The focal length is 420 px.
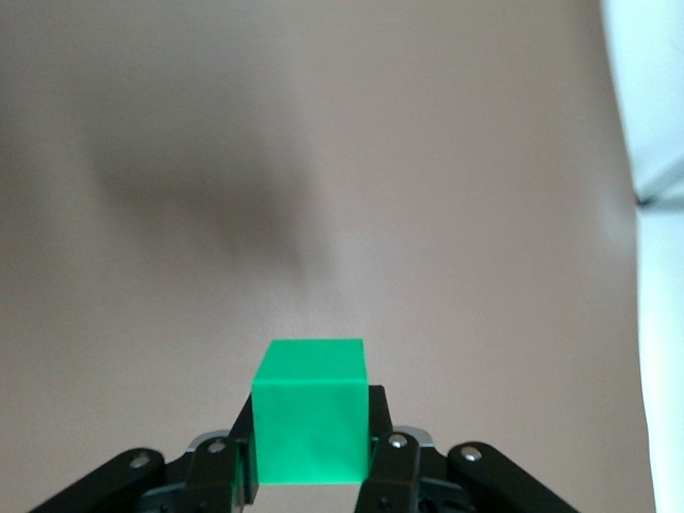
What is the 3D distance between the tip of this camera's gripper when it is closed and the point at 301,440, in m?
0.04

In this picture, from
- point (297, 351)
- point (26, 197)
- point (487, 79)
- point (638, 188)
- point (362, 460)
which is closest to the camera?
point (362, 460)

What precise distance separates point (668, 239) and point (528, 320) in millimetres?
139

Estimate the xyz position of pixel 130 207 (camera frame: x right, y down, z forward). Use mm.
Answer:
(-138, -32, 265)

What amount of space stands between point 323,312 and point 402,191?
0.10m

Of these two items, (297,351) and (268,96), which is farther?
(268,96)

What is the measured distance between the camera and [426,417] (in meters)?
0.31

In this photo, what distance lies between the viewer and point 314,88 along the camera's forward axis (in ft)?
0.91

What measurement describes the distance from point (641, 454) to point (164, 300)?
0.40 m

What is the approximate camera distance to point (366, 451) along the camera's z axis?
0.12 metres

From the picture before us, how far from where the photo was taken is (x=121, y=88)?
0.848ft

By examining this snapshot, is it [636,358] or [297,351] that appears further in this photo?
[636,358]

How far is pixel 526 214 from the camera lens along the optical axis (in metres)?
0.31

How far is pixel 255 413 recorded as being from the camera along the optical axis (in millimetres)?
126

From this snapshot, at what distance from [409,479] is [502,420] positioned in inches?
10.34

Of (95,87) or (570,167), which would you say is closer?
(95,87)

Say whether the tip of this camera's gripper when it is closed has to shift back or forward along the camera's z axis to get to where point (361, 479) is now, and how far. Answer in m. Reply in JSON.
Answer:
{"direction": "back", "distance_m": 0.039}

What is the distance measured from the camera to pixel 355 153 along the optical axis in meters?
0.29

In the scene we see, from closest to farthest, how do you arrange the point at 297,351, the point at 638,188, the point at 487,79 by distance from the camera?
the point at 297,351 → the point at 487,79 → the point at 638,188

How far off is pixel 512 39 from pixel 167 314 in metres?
0.31

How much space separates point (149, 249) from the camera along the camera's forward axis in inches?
10.58

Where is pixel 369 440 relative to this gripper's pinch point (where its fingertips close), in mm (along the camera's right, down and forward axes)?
(18, -4, -39)

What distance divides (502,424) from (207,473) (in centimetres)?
28.3

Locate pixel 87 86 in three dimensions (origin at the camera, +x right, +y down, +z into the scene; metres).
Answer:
(-0.160, -0.107, 0.255)

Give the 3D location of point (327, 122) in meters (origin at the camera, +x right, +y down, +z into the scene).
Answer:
(-0.012, -0.093, 0.282)

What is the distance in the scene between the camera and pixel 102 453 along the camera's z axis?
0.27m

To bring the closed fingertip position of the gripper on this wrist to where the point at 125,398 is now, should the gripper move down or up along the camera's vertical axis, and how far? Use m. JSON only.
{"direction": "down", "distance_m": 0.034}
